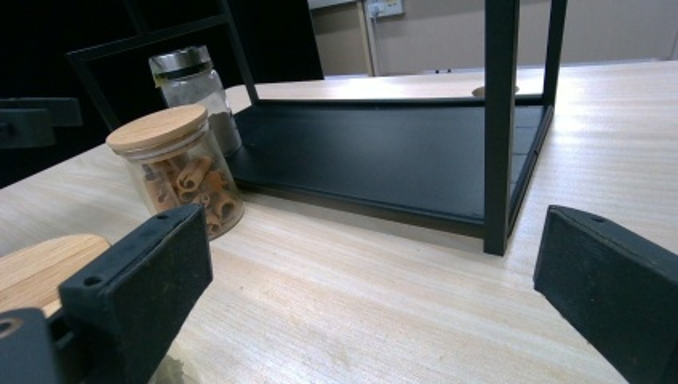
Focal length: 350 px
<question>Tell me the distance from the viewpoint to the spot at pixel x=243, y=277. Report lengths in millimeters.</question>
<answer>approximately 263 mm</answer>
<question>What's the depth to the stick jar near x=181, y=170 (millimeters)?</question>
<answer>approximately 291 mm</answer>
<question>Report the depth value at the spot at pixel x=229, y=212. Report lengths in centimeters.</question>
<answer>approximately 32.4 cm</answer>
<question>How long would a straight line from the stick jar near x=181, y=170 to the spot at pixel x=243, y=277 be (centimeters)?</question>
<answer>approximately 10.6 cm</answer>
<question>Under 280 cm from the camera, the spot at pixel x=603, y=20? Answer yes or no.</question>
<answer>yes</answer>
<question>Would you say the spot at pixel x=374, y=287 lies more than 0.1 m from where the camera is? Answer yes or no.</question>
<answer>yes</answer>
